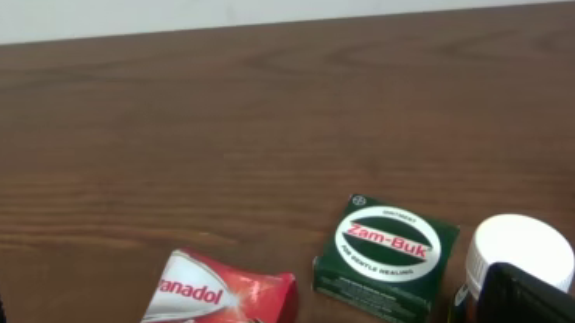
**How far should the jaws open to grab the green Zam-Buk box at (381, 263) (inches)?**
2.3 in

